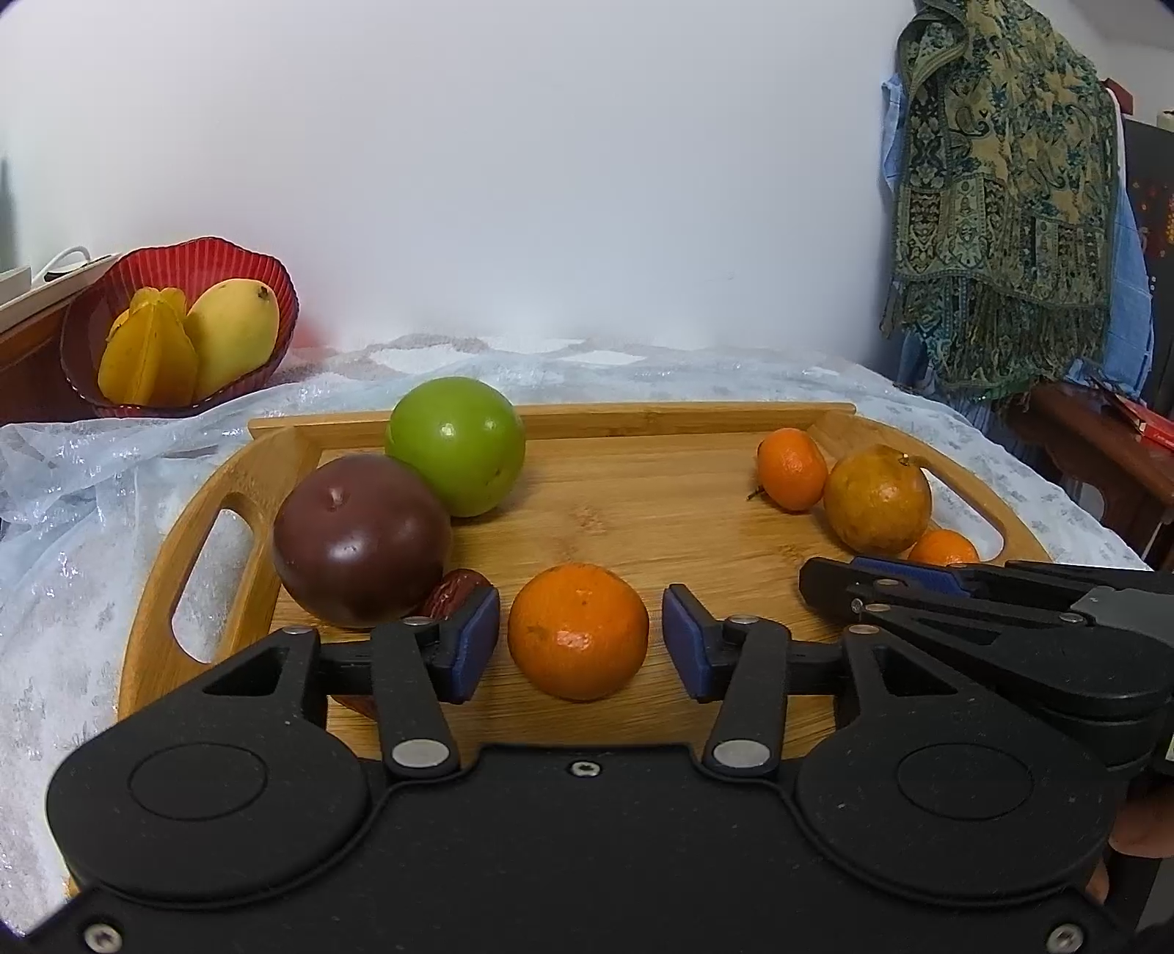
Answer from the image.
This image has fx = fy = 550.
Which is horizontally closer to the image's left edge, the green fruit seen at (458, 432) or the patterned shawl seen at (1009, 170)?
Answer:
the green fruit
If the image is covered over from the bottom upward, is the patterned shawl seen at (1009, 170) hidden before the tangerine seen at (577, 630)?
Answer:
no
Applying a synthetic depth-of-field filter focused right near the lens, which would lose less detail, the patterned shawl seen at (1009, 170) or the green fruit seen at (458, 432)?
Answer:
the green fruit
Sorting the tangerine seen at (577, 630) and the patterned shawl seen at (1009, 170) by pixel x in ascending order, which comes first, the tangerine seen at (577, 630) or the patterned shawl seen at (1009, 170)?
Answer:
the tangerine
